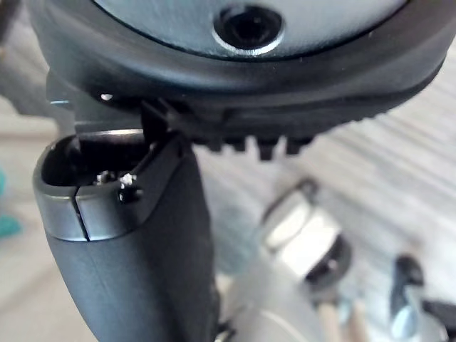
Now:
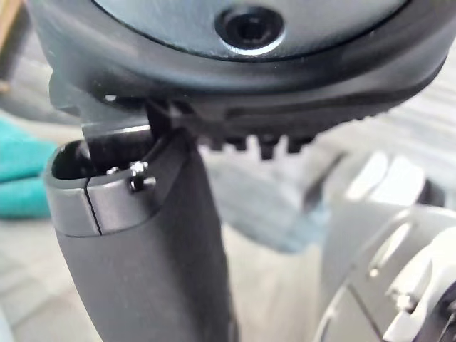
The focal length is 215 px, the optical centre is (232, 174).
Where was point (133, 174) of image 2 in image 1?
moved
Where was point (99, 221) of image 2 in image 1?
moved
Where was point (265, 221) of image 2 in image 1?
[225, 227]
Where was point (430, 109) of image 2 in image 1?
[394, 153]
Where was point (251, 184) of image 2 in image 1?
[218, 191]
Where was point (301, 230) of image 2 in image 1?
[256, 240]
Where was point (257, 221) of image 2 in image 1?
[218, 225]
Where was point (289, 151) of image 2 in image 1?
on the gripper
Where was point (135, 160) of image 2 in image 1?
moved
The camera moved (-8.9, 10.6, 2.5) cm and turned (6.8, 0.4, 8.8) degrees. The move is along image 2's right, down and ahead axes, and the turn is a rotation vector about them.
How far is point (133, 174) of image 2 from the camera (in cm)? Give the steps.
Match in image 1: it moved, so can't triangulate
Estimated depth ≈ 4.9 cm
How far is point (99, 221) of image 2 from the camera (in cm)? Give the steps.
Match in image 1: it moved, so can't triangulate
Estimated depth ≈ 4.9 cm
